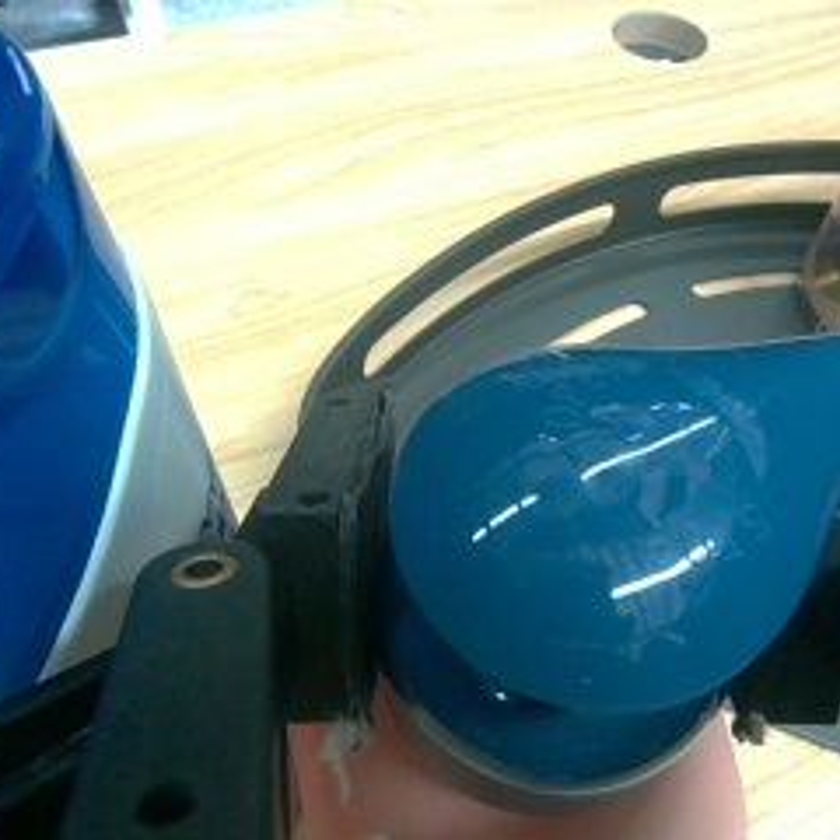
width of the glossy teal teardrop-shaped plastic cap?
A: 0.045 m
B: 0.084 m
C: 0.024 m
A: 0.045 m
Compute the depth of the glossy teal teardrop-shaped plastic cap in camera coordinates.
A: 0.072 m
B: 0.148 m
A: 0.072 m
